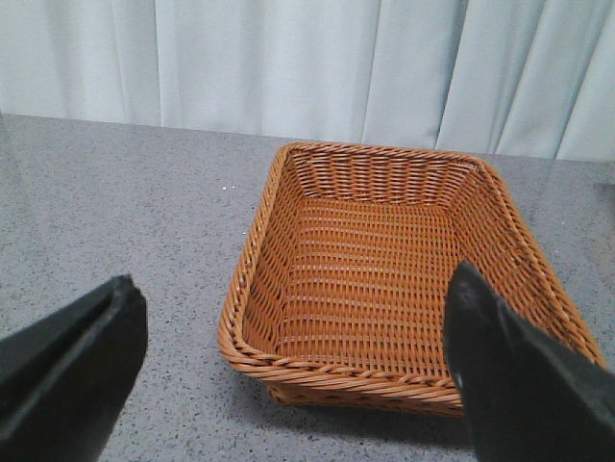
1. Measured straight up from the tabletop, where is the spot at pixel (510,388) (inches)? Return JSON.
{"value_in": 8.6}
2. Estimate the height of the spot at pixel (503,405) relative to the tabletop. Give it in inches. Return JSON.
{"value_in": 8.5}
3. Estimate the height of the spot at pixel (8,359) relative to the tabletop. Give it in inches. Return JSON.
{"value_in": 9.1}
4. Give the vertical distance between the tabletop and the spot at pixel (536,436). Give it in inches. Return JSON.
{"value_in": 8.6}
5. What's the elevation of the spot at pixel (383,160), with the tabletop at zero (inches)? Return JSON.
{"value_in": 2.3}
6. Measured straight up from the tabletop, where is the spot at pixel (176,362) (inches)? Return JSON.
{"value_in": 0.0}
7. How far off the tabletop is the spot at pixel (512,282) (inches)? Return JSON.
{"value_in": 1.7}
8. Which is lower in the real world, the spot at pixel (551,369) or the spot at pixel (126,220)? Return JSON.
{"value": "spot at pixel (126,220)"}
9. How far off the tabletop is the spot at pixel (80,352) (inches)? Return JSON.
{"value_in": 8.8}
